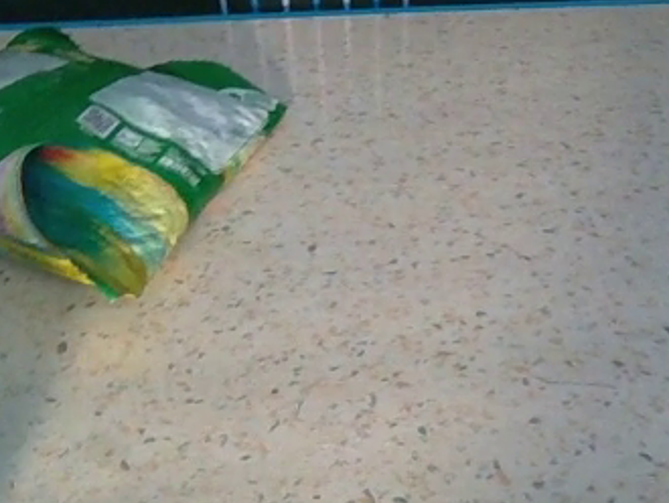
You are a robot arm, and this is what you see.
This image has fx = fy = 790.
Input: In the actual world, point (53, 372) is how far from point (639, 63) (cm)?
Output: 32.7
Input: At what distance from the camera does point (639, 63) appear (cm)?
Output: 41.7
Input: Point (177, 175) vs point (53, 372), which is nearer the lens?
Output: point (53, 372)
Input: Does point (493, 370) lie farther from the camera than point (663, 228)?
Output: No
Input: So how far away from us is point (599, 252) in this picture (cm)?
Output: 30.3
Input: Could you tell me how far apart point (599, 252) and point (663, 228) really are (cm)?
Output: 3.4
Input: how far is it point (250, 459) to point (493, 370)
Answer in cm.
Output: 8.4
